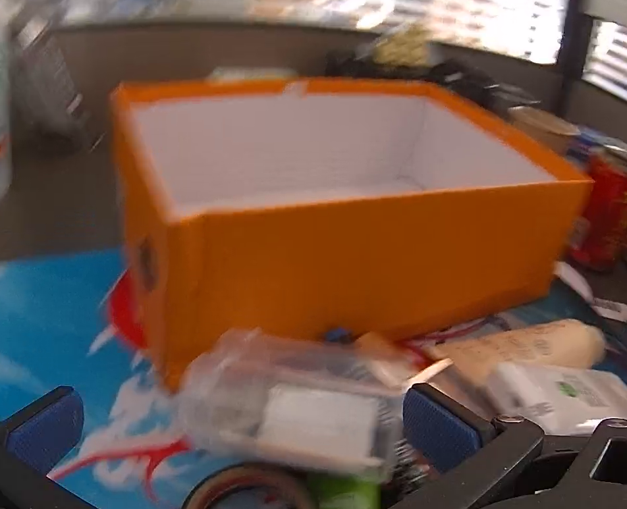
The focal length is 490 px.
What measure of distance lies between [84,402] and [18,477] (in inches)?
7.08

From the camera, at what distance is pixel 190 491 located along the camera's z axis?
7.82 inches

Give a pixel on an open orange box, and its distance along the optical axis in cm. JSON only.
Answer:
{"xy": [350, 224], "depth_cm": 22.7}

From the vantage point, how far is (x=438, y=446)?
111 mm

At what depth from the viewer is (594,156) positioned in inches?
15.57

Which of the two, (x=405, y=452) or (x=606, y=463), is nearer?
(x=606, y=463)

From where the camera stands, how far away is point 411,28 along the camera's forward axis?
57.2 cm

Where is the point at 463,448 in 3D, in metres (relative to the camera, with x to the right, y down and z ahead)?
(0.035, 0.042, 0.100)

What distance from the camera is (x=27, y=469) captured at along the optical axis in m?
0.07

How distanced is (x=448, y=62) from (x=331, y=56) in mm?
179

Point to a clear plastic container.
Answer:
(290,402)

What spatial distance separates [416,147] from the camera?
0.49 metres

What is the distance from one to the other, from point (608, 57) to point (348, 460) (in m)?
0.73

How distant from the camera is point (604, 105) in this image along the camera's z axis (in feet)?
2.08

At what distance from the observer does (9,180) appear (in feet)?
1.28

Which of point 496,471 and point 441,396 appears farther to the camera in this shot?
point 441,396

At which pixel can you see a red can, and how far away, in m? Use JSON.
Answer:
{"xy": [616, 211], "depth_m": 0.385}

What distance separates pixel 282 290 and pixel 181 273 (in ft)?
0.17

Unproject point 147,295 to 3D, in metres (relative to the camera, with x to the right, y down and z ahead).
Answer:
(-0.087, 0.022, 0.249)

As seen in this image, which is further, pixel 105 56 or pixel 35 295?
pixel 105 56
